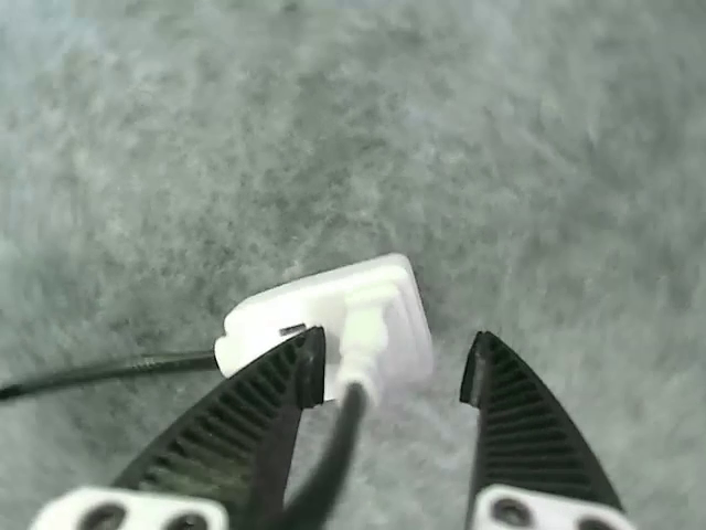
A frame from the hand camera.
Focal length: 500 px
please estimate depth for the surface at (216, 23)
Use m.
The camera is 0.140 meters from the surface at (216, 23).

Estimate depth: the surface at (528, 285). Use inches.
Roughly 5.6 inches from the viewpoint.

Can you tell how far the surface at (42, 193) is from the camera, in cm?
About 15.3 centimeters from the camera.

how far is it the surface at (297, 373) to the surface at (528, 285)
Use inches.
I get 2.8 inches.

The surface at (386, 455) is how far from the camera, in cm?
Close to 15.6 centimeters.

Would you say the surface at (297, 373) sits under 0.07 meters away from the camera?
no

